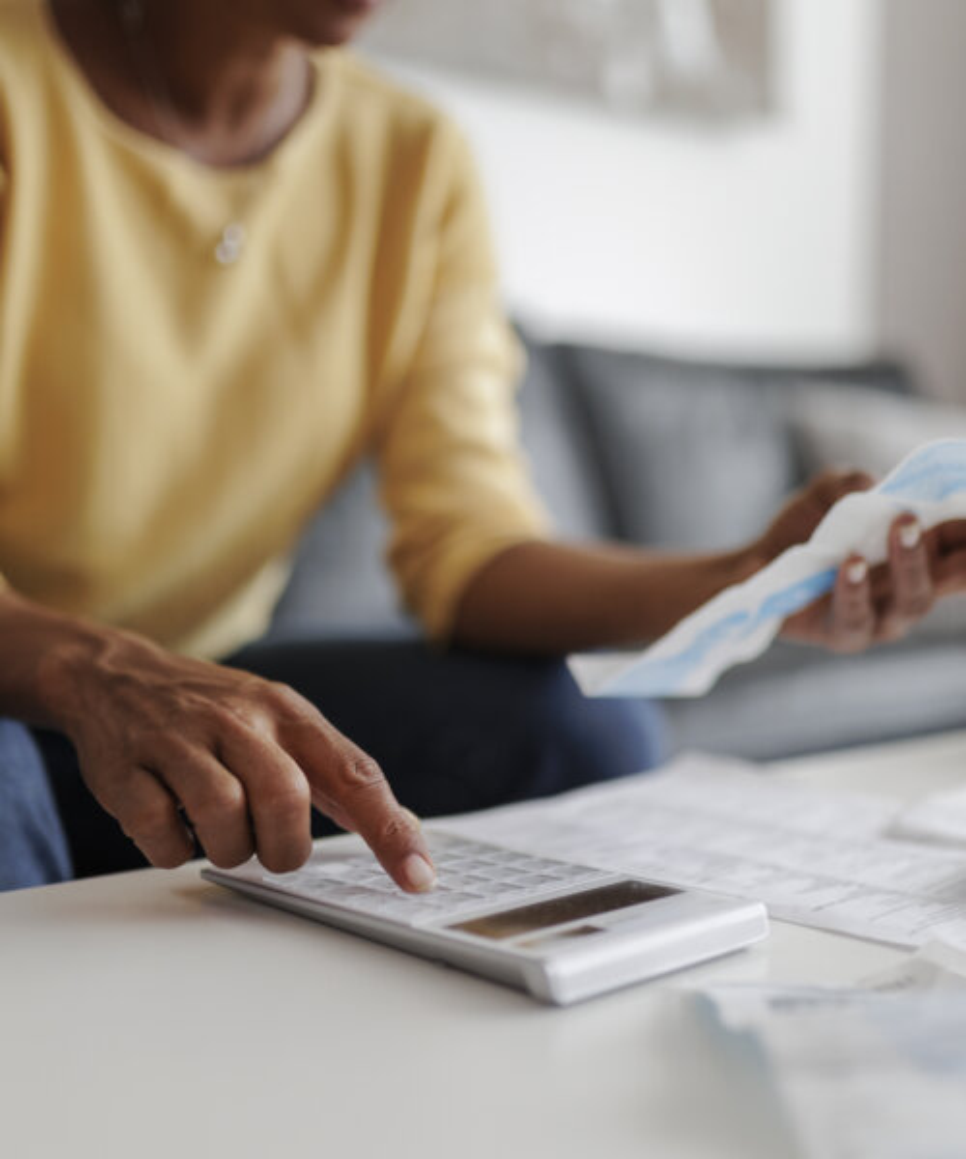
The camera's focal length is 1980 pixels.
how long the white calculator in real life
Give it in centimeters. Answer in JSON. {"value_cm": 17.7}
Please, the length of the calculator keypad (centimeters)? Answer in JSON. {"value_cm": 11.7}
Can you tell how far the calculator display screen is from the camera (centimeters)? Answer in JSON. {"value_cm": 62.8}
